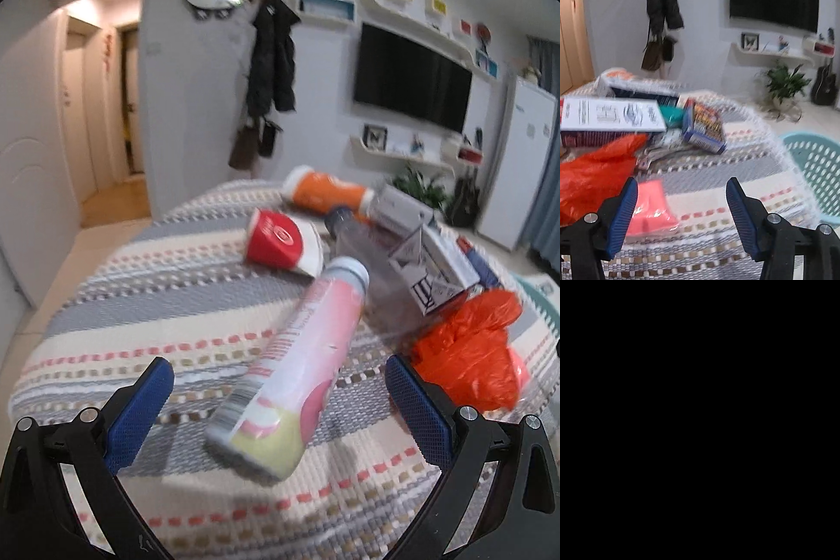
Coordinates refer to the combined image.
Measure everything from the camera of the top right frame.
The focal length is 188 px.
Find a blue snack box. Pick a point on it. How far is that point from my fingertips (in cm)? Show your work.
Where the fingertips would meet: at (685, 188), depth: about 12.9 cm
Blue snack box: at (704, 127), depth: about 24.5 cm
Ahead = object depth - fingertip depth = 24.5 - 12.9 = 11.6 cm
Right of the fingertips: about 2.6 cm
Down from the fingertips: about -4.8 cm
Total distance = sqrt(ahead^2 + right^2 + down^2) = sqrt(11.6^2 + 2.6^2 + (-4.8)^2) = 12.8 cm
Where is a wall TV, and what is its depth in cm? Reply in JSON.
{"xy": [774, 3], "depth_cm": 129.2}
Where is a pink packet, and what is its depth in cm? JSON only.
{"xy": [650, 206], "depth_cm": 16.3}
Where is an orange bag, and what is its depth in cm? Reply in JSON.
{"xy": [584, 179], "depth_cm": 14.6}
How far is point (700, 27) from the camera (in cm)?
149.9
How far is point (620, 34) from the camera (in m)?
1.468
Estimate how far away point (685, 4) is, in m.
1.362
